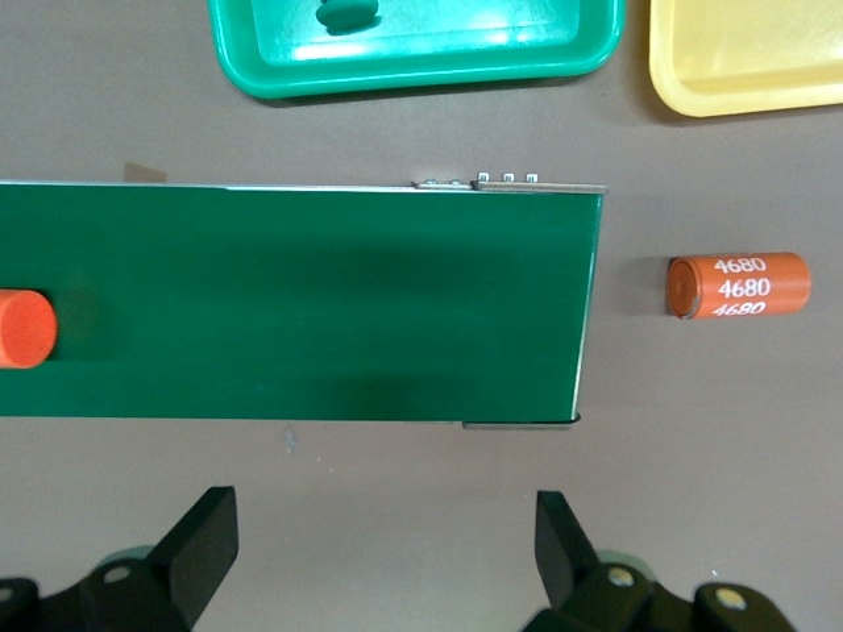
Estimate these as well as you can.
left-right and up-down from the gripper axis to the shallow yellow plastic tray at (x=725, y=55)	Right 8.4 inches; up 8.4 inches.
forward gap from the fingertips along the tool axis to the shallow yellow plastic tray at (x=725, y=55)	7.8 inches.
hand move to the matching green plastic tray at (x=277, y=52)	Left 3.3 inches; up 8.4 inches; forward 7.7 inches.
